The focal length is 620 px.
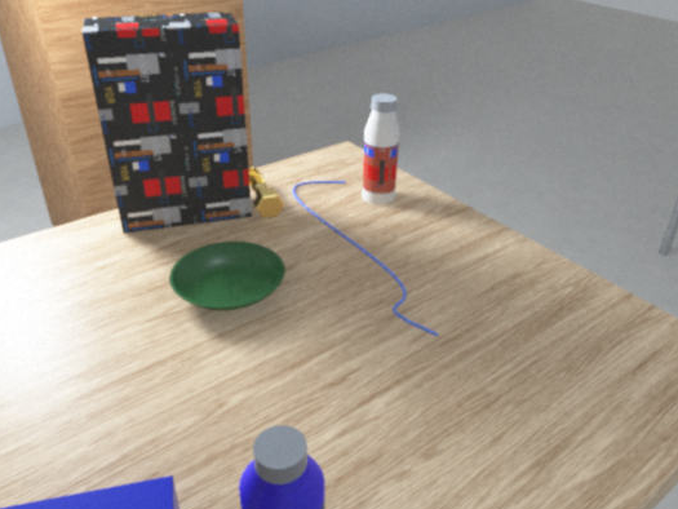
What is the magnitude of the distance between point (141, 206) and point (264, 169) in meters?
0.211

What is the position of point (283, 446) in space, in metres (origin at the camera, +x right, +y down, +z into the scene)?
(-0.031, 0.107, 0.347)

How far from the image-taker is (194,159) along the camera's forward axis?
0.706 metres

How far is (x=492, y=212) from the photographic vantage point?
2104mm

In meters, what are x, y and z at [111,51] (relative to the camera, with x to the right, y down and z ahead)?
(-0.227, -0.203, 0.619)

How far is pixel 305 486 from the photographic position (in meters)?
0.350

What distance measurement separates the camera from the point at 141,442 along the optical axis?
1.580ft

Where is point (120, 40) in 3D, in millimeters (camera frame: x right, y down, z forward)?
(-217, -213, 616)

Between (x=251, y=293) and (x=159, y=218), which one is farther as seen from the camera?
(x=159, y=218)

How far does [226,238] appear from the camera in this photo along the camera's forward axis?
2.385 ft

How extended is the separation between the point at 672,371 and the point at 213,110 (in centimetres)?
52.7

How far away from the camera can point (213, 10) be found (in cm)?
148.7

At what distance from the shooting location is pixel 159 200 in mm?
721

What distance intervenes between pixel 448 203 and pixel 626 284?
1191 millimetres

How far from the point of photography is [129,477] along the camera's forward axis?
455mm

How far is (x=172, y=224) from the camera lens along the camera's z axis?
0.742 meters

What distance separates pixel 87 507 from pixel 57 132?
1.299m

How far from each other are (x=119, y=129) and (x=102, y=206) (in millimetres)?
946

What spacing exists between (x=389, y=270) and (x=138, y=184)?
0.981 ft
